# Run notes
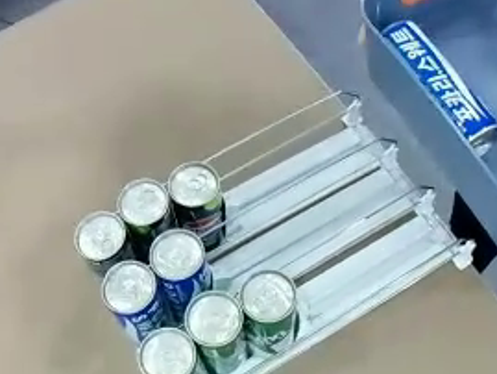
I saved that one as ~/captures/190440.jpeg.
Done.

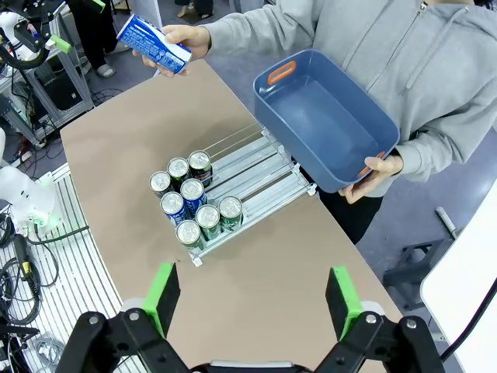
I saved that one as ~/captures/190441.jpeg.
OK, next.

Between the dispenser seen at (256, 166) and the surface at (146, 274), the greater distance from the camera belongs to the dispenser seen at (256, 166).
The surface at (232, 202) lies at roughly 60 cm from the camera.
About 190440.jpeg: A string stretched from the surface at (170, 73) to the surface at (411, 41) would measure 39 cm.
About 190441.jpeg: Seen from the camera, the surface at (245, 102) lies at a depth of 198 cm.
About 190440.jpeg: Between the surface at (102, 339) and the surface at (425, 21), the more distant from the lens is the surface at (102, 339).
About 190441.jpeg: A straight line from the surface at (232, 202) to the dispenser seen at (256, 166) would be 22 cm long.
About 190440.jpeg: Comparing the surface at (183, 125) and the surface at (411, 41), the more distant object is the surface at (183, 125).
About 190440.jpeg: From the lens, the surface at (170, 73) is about 89 cm away.
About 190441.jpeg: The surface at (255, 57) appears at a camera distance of 216 cm.
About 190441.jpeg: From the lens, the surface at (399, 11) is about 39 cm away.
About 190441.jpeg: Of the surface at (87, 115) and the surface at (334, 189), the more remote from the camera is the surface at (87, 115).
